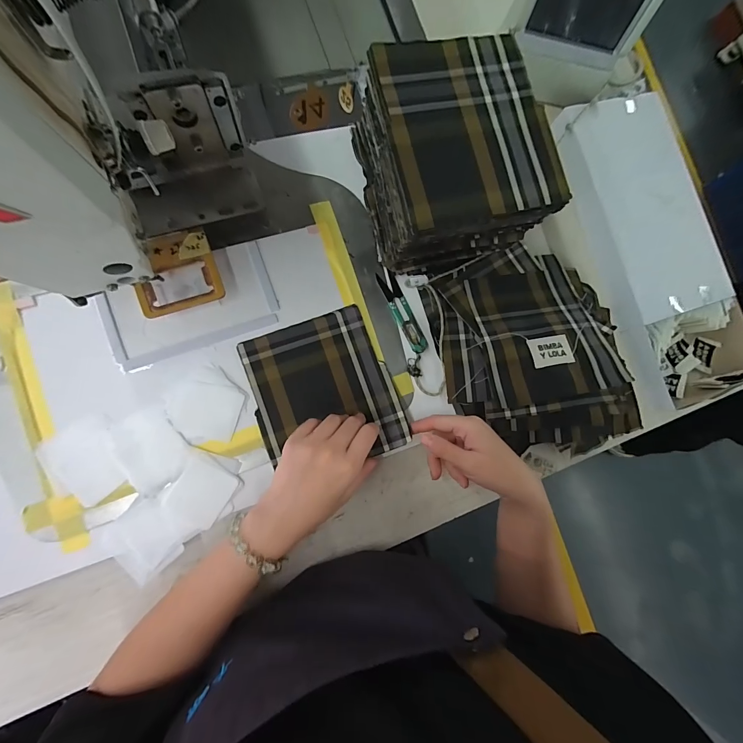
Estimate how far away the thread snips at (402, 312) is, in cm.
38.4
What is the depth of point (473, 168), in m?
0.286
